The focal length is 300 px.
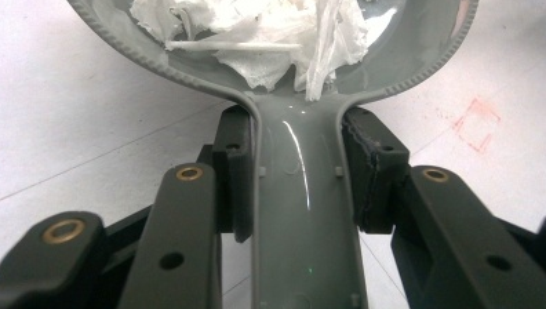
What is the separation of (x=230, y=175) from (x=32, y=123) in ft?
0.467

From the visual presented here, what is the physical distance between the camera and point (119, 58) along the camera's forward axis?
0.602 feet

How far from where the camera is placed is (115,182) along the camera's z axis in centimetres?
15.2

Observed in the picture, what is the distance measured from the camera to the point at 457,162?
19.9 centimetres

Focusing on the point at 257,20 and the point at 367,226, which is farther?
the point at 257,20

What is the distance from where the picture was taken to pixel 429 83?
0.226m

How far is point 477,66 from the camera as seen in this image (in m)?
0.245

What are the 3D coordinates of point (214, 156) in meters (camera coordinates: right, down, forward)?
(-0.015, 0.001, 0.077)

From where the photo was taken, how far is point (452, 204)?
6.3cm

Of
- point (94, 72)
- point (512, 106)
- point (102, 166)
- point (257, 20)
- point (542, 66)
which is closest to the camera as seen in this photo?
point (257, 20)

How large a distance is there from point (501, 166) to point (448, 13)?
0.147 metres

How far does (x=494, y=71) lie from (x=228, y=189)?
271 millimetres

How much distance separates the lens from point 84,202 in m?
0.146

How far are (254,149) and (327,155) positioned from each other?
22 mm

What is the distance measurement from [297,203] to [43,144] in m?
0.143

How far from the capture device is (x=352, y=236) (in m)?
0.079

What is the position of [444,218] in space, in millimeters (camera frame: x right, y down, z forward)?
(34, 13, 59)

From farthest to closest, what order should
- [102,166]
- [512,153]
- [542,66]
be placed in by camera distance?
[542,66] > [512,153] > [102,166]

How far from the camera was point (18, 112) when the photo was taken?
15.8 centimetres

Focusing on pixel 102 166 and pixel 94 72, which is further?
pixel 94 72

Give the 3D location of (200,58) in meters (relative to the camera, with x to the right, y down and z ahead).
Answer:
(-0.028, -0.037, 0.116)

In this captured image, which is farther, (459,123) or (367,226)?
(459,123)

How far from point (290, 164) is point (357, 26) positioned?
0.074 m
